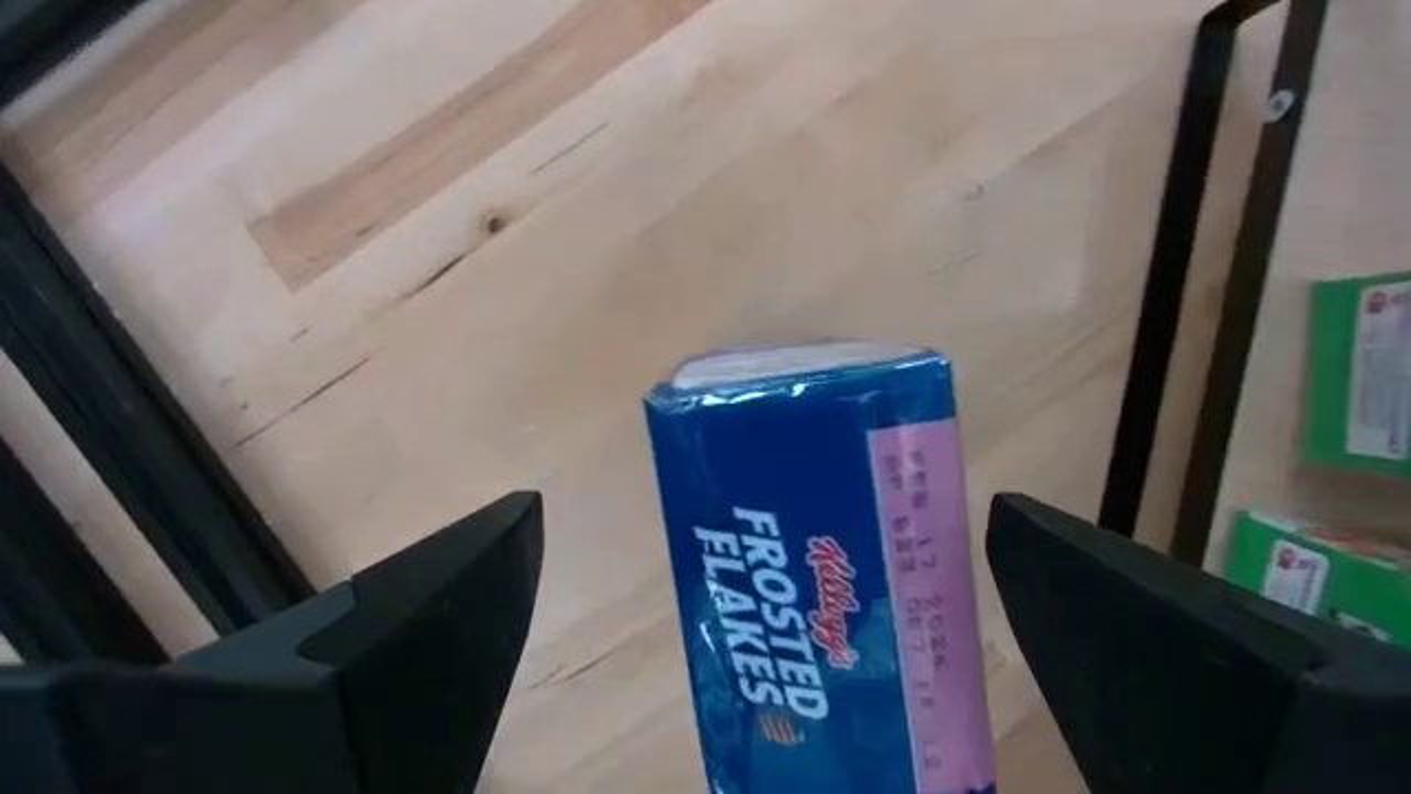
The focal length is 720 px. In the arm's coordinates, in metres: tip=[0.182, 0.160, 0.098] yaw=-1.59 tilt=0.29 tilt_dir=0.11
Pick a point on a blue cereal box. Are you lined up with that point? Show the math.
Blue cereal box: pixel (805, 433)
Spot straight below the gripper: (776, 527)
Offset right in the picture ≈ 0.004 m
Offset up in the picture ≈ 0.015 m
Picture right, in the arm's axes = (cos(yaw), sin(yaw)) = (cos(-1.59), sin(-1.59)) = (-0.019, -1.000)
Picture up, in the arm's axes = (-sin(yaw), cos(yaw)) = (1.000, -0.019)
Move = offset right × picture right + offset up × picture up = 0.004 × (-0.019, -1.000) + 0.015 × (1.000, -0.019) = (0.015, -0.004) m
Goal = tip + move = (0.182, 0.160) + (0.015, -0.004) = (0.197, 0.156) m
Distance to move = √(0.015² + (-0.004)²) = 0.016 m
Lined up (within 0.02 m)? 0.016 < 0.02, so yes
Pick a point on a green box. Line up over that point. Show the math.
Green box: pixel (1359, 329)
Spot straight below the gripper: (776, 527)
Offset right in the picture ≈ 0.130 m
Offset up in the picture ≈ 0.032 m
Picture right, in the arm's axes = (cos(yaw), sin(yaw)) = (cos(-1.59), sin(-1.59)) = (-0.019, -1.000)
Picture up, in the arm's axes = (-sin(yaw), cos(yaw)) = (1.000, -0.019)
Move = offset right × picture right + offset up × picture up = 0.130 × (-0.019, -1.000) + 0.032 × (1.000, -0.019) = (0.030, -0.131) m
Goal = tip + move = (0.182, 0.160) + (0.030, -0.131) = (0.212, 0.029) m
Distance to move = √(0.030² + (-0.131)²) = 0.134 m
Already lined up (within 0.02 m)? 0.134 ≥ 0.02, so no
